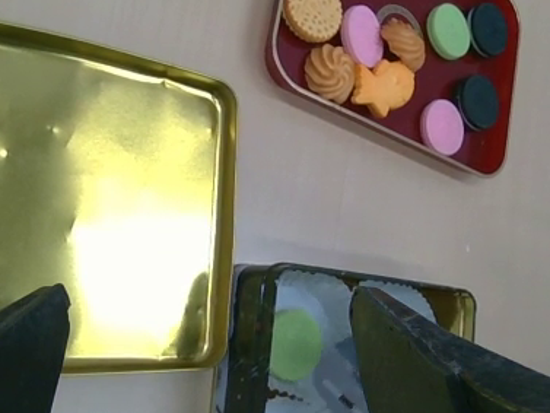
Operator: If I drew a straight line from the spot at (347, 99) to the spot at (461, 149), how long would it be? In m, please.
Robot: 0.122
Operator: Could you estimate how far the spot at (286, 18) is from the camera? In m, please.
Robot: 0.388
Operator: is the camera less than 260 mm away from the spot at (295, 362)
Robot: no
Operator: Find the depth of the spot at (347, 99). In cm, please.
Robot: 41.8
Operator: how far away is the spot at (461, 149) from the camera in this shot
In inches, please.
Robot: 19.0
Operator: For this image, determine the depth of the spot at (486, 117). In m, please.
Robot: 0.484
